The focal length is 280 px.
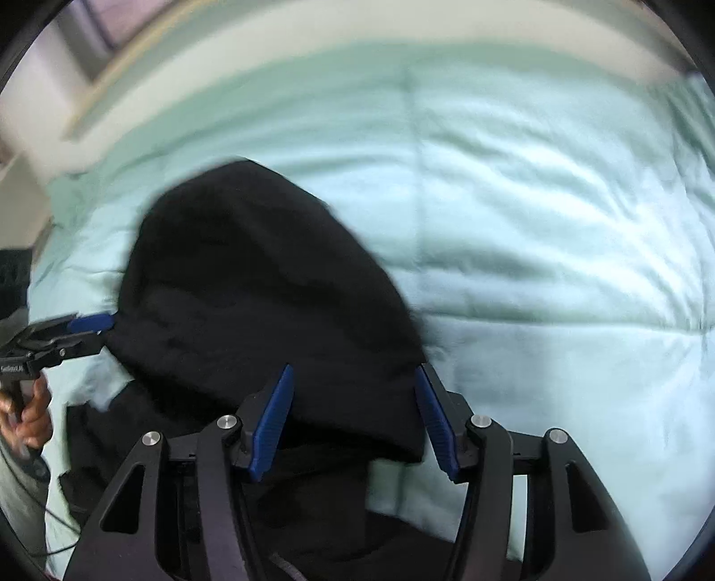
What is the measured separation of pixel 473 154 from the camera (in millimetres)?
183

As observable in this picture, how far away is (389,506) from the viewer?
0.133 meters

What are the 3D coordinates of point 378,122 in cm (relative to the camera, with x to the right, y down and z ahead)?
(2.0, -15.8, 21.0)

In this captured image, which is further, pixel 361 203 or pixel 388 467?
pixel 361 203

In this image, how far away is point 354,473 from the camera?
0.133m

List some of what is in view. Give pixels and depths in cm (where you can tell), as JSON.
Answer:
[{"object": "garment", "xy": [250, 286]}, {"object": "bed cover", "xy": [558, 223], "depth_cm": 15.4}]

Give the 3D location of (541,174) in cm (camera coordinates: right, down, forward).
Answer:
(14.6, -9.8, 16.5)

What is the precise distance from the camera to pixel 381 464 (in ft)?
0.463

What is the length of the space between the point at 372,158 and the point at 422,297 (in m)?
0.123

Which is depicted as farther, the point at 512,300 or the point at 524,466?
the point at 512,300

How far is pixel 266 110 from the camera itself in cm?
24.8

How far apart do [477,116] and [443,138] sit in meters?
0.045

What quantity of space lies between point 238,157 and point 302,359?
0.230 metres

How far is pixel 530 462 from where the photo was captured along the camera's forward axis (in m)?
0.061

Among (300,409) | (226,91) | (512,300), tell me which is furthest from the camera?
(226,91)

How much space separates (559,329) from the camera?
136 mm

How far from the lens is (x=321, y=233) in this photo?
0.155 metres

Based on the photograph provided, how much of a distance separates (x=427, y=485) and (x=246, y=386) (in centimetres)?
11.8
